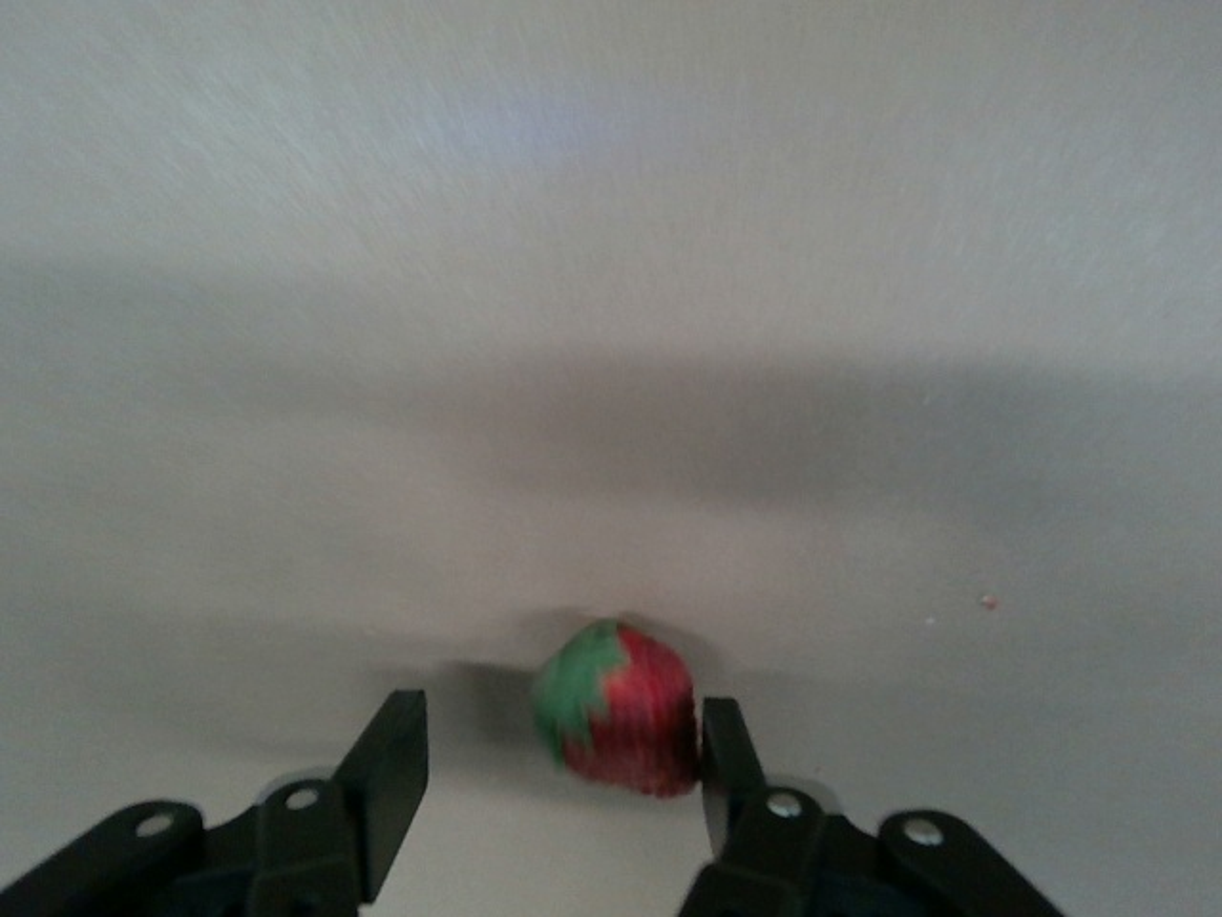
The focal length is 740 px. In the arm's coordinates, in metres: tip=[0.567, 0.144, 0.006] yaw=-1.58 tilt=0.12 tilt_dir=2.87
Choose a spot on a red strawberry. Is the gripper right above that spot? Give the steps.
Red strawberry: pixel (613, 696)
Where the gripper would land: (567, 730)
Error right in the image ~ 0.012 m
Error up in the image ~ 0.018 m
Image right, in the arm's axes = (cos(yaw), sin(yaw)) = (cos(-1.58), sin(-1.58)) = (-0.009, -1.000)
Image up, in the arm's axes = (-sin(yaw), cos(yaw)) = (1.000, -0.009)
Move = error right * image right + error up * image up = 0.012 * (-0.009, -1.000) + 0.018 * (1.000, -0.009) = (0.018, -0.012) m
Goal = tip + move = (0.567, 0.144) + (0.018, -0.012) = (0.585, 0.132) m
Distance to move = sqrt(0.018**2 + (-0.012)**2) = 0.022 m
Lined up (within 0.02 m)? 0.022 >= 0.02, so no
